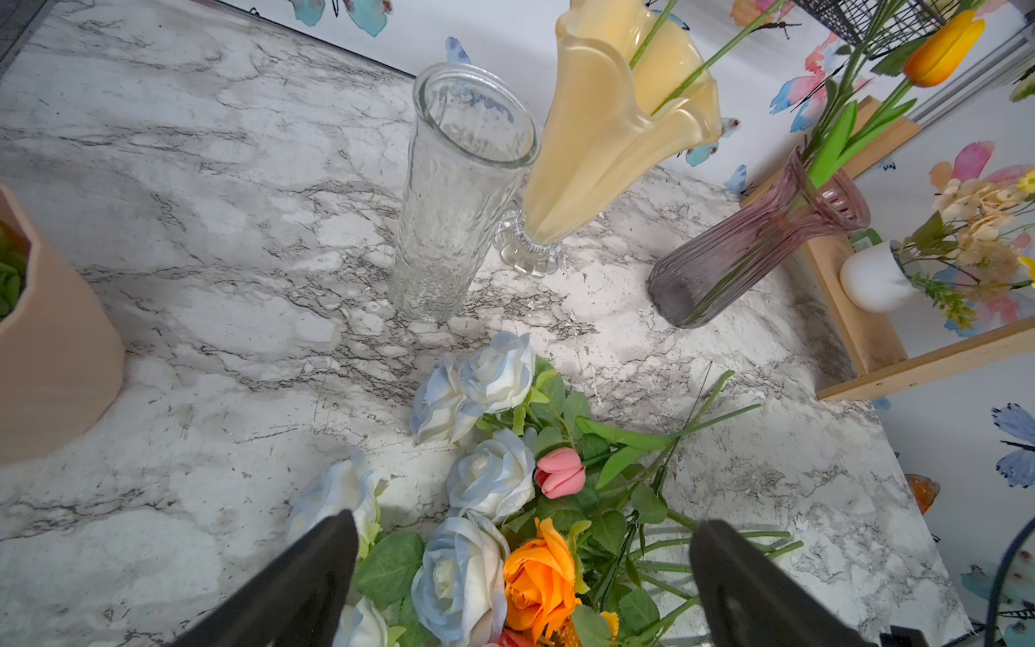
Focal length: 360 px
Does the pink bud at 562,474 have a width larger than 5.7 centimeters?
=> No
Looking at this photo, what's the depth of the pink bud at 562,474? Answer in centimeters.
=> About 27.8 centimeters
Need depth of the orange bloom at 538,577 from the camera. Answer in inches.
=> About 9.0 inches
